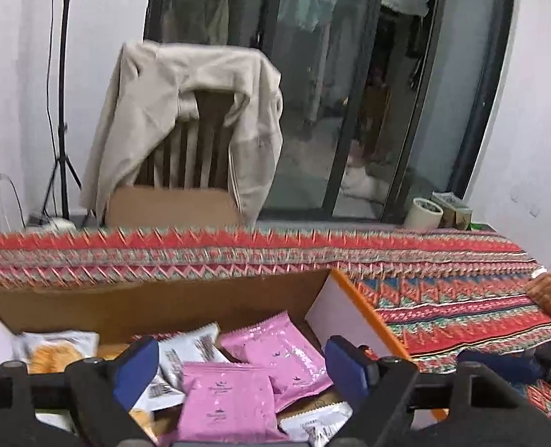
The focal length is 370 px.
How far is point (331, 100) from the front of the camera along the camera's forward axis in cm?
230.1

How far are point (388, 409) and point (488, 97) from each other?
9.188 ft

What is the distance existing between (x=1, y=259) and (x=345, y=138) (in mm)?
1967

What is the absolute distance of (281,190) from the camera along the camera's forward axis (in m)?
2.250

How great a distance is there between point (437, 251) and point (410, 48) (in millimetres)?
2890

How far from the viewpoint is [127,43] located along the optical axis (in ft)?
2.967

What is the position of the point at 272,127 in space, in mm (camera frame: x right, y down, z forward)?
(-8, -294, 1096)

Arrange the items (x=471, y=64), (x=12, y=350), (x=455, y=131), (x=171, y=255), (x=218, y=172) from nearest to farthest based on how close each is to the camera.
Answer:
(x=12, y=350)
(x=171, y=255)
(x=218, y=172)
(x=471, y=64)
(x=455, y=131)

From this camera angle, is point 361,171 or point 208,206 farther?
point 361,171

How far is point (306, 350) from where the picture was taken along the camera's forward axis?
30.2 centimetres

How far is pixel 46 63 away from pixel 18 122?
307 millimetres

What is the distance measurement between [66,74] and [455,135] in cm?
240.7

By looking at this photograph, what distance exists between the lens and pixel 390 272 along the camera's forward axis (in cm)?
48.8

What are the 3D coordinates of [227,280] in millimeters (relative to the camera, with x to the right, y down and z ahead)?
(-40, 49, 305)

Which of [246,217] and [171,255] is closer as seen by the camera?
[171,255]

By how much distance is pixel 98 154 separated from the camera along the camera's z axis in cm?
100.5

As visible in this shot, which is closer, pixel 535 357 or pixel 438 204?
pixel 535 357

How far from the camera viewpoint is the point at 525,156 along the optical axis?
2.125m

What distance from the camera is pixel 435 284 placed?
48.2 cm

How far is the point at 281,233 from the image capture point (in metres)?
0.523

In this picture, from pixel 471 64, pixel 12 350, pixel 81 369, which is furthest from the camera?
pixel 471 64

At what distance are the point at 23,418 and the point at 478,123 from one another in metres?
2.826

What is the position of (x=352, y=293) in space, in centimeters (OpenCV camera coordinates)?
(6.9, 6.1, 31.2)
